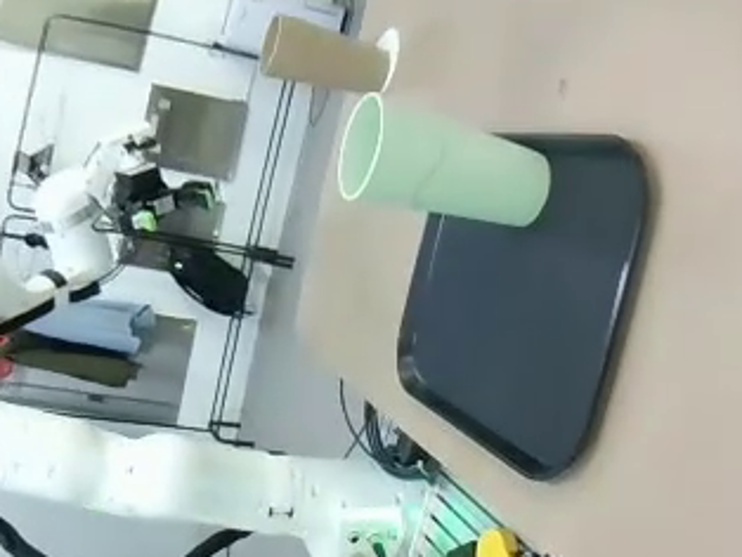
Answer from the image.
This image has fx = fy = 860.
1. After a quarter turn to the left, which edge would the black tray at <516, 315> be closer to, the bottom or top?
top
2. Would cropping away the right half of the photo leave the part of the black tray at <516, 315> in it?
no
